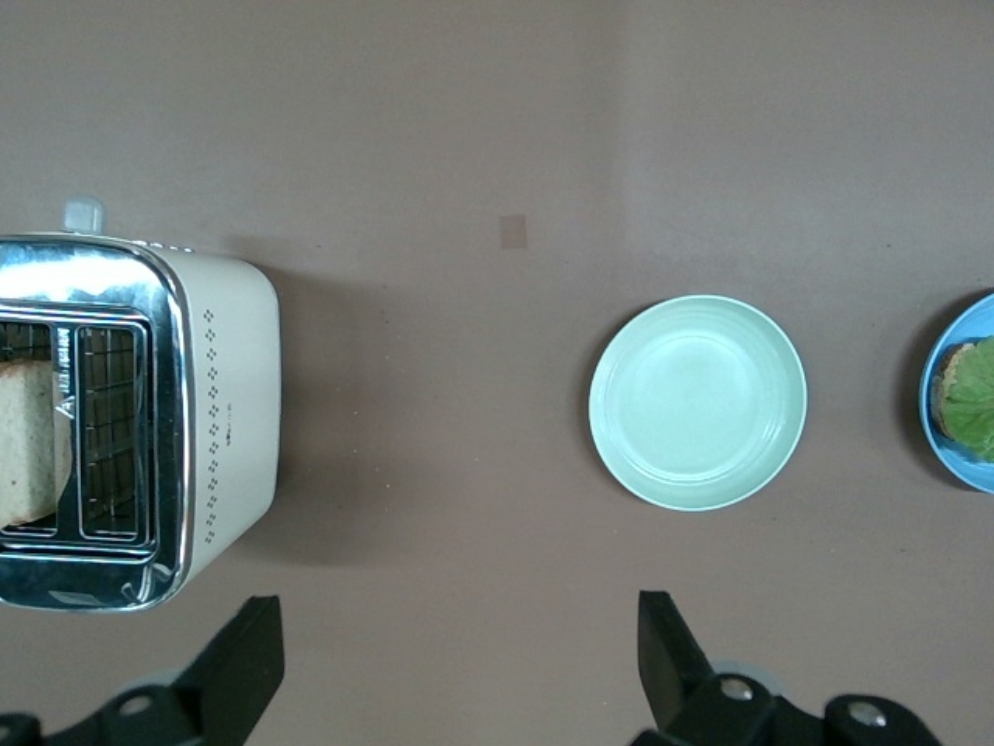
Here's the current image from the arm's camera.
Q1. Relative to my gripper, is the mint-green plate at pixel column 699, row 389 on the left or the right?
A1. right

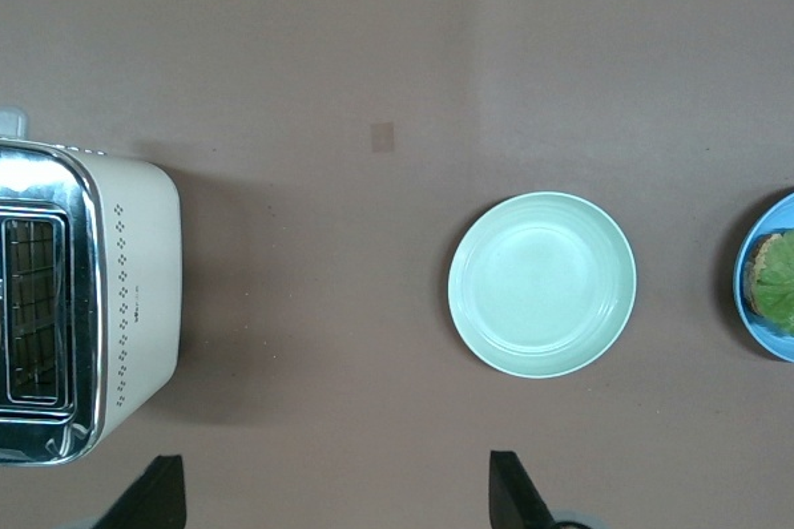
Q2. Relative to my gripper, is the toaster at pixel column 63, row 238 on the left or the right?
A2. left

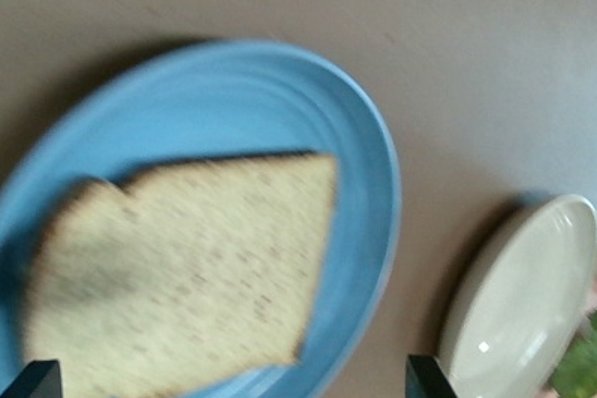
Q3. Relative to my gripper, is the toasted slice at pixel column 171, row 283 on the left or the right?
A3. left

